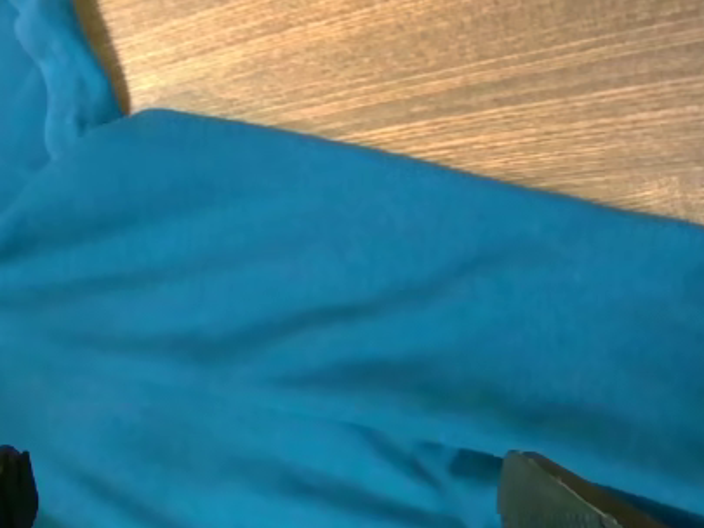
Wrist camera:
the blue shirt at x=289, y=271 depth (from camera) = 30.3 cm.
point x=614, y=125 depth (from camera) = 28.0 cm.
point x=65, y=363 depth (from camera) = 32.5 cm.
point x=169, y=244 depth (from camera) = 31.8 cm.
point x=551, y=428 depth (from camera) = 27.2 cm.
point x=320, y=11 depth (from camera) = 31.3 cm.
